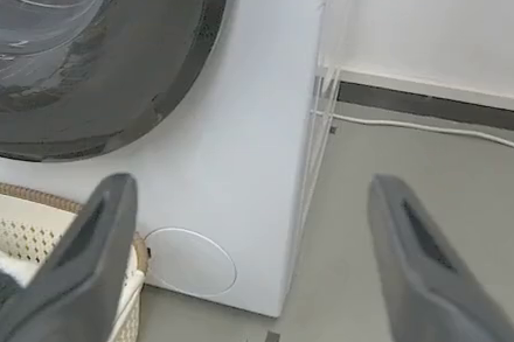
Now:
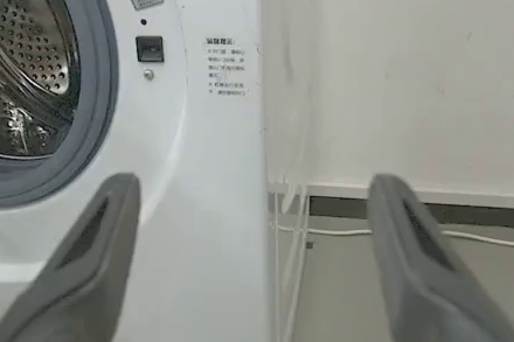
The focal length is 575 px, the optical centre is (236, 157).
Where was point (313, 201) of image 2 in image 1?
[342, 86]
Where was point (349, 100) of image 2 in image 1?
out of view
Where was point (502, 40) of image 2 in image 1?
out of view
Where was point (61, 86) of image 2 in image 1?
out of view
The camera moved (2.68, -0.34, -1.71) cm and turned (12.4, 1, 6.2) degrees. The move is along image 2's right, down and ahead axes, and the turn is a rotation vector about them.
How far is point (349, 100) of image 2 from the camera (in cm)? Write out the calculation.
Same point in image 1: out of view, so can't triangulate
Depth by eye ≈ 99.7 cm
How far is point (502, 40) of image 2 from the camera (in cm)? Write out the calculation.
Same point in image 1: out of view, so can't triangulate
Depth by eye ≈ 90.1 cm
